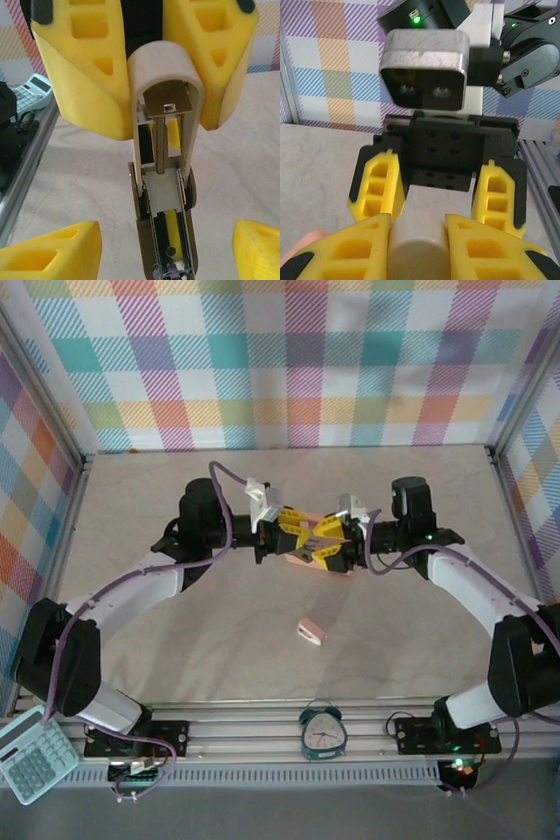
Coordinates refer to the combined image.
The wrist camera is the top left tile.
<question>Please report the distance between the fingertips and the staples at (164, 189). Use cm.</question>
<answer>1.9</answer>
<question>How far must the end effector travel sideways and vertically to aim directly at the stapler at (164, 254) in cm? Use signs: + is right and down.</question>
<answer>[-0.1, 2.1]</answer>
<question>How far from the camera would you say the stapler at (164, 254) is in cm?</question>
<answer>11.0</answer>
